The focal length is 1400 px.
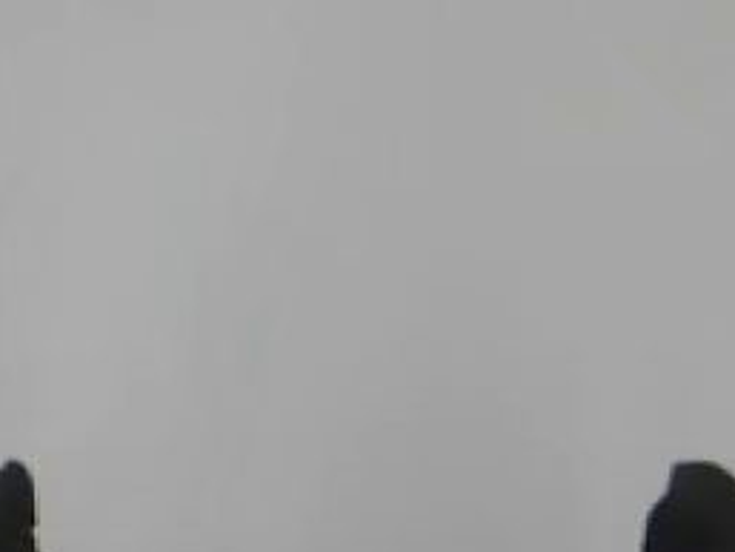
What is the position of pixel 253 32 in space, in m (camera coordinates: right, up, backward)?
(-0.034, 0.072, -0.415)

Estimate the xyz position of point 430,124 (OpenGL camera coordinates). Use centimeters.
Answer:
(1.8, 4.3, -40.0)

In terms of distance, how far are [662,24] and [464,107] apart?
0.073 m

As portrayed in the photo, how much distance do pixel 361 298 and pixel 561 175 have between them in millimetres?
71

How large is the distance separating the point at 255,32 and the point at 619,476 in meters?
0.169

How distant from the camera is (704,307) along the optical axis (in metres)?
0.373

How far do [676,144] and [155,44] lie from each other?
6.07 inches

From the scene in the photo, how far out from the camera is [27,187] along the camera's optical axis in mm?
376

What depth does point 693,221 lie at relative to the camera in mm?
389

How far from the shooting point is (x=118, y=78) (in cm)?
40.0

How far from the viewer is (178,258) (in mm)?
367

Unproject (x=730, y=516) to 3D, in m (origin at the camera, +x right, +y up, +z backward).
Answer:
(0.027, -0.018, -0.105)

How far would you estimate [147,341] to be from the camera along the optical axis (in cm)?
35.2

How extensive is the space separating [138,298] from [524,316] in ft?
0.328

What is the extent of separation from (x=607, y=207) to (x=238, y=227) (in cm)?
10.2

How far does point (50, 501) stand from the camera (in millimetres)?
327

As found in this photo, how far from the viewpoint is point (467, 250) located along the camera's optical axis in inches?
14.85

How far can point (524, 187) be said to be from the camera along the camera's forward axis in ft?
1.282
